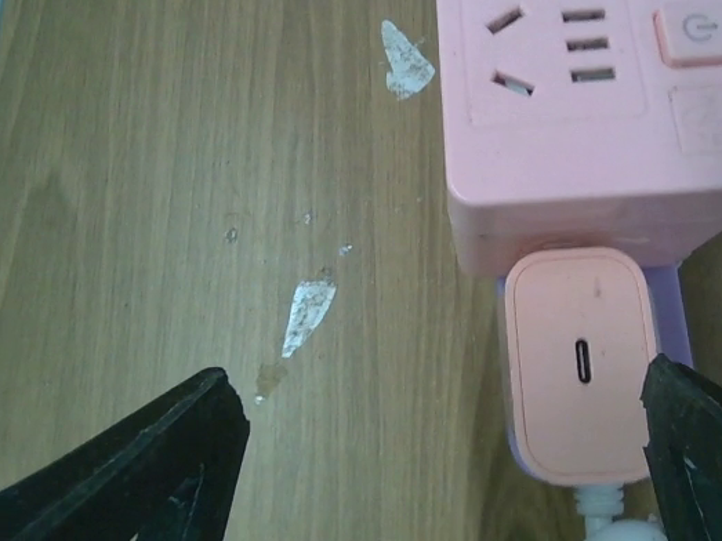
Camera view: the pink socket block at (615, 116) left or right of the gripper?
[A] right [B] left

A

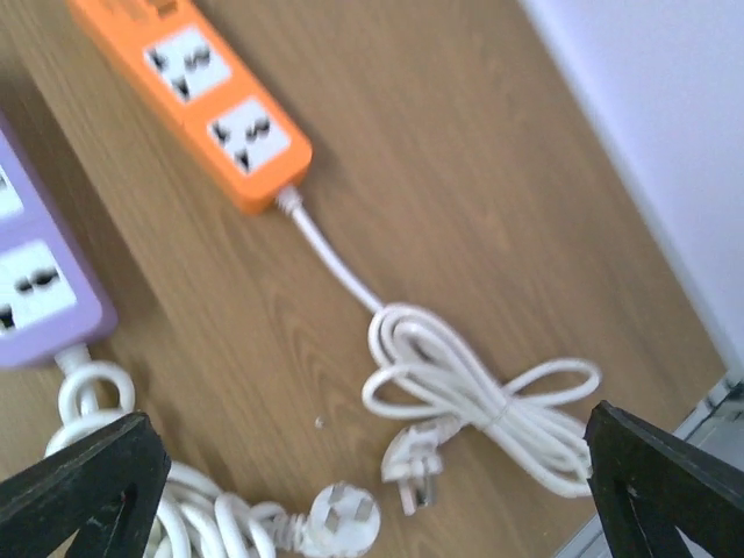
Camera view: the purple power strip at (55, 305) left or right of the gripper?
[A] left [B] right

A

